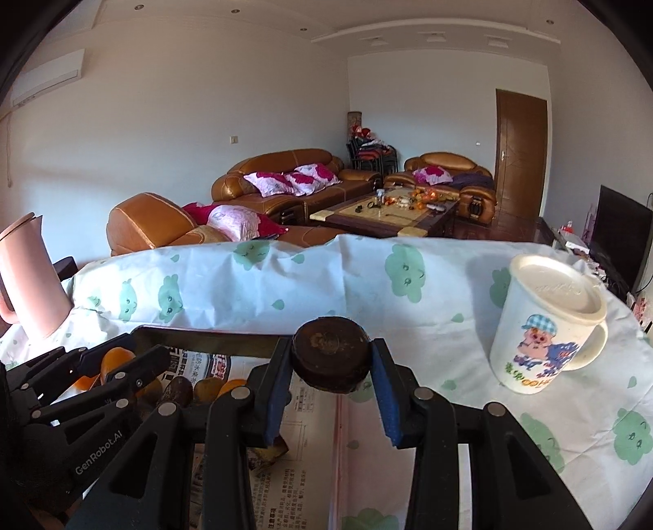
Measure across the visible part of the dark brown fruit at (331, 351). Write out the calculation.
Actual size ≈ 3.7 cm
Opposite edges: (330, 392), (333, 316)
Size in the image = sqrt((333 - 330)^2 + (392 - 316)^2) = 76 px
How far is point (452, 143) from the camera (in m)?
3.221
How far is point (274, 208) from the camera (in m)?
1.964
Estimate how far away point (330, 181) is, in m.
2.887
